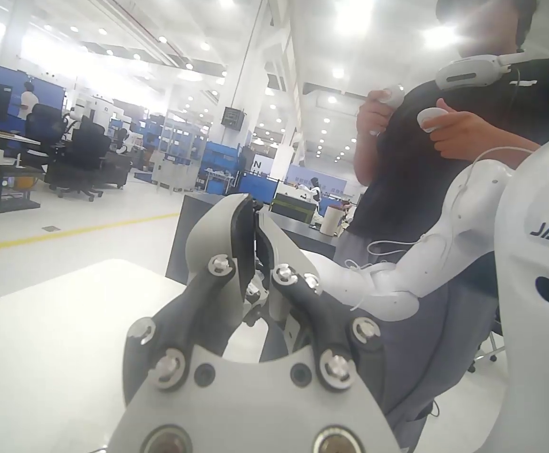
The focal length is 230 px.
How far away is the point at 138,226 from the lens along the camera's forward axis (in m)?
2.848

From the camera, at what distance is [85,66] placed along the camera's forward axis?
5613 mm

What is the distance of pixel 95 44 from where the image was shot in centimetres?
559.4

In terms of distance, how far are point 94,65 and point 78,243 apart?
6.954m

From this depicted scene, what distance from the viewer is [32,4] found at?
12.953 ft

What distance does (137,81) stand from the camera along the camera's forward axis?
621.7 centimetres

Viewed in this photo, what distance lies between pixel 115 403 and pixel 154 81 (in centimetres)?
833.3

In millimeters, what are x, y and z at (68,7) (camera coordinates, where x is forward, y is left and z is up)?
(4714, 5366, 5728)

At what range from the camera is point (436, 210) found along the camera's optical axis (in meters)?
0.504

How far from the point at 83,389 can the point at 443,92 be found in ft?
3.385

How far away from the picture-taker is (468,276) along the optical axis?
1.655 ft

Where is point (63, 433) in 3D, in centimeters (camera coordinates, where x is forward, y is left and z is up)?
(28.3, 30.4, -30.3)

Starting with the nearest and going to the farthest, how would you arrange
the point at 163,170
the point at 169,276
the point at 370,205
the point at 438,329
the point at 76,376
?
the point at 76,376 < the point at 438,329 < the point at 370,205 < the point at 169,276 < the point at 163,170

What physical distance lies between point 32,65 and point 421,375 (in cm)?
867.6

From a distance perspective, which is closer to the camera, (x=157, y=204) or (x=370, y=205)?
(x=370, y=205)

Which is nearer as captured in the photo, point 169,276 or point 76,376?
point 76,376

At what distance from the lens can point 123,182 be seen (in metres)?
4.347

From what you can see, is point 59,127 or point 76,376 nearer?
point 76,376

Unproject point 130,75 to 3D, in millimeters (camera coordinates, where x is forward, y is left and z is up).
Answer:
(6104, 4280, 4489)

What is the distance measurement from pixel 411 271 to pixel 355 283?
0.115 m

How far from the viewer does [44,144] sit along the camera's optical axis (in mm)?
3028

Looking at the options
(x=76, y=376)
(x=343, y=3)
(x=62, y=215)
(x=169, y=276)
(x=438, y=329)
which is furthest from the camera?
(x=343, y=3)

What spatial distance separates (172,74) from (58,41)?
301.5cm
